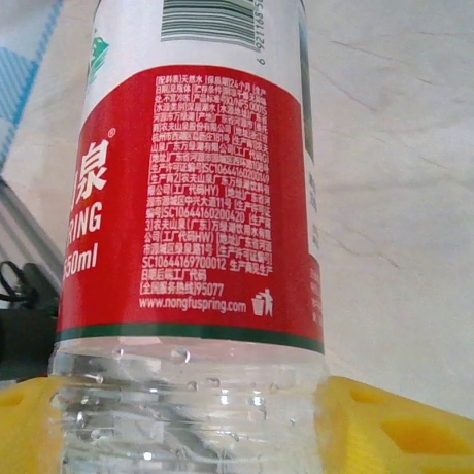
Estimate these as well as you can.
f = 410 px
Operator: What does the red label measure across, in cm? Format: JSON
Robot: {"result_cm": 4.7}
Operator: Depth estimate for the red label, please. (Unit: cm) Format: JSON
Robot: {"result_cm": 6.9}
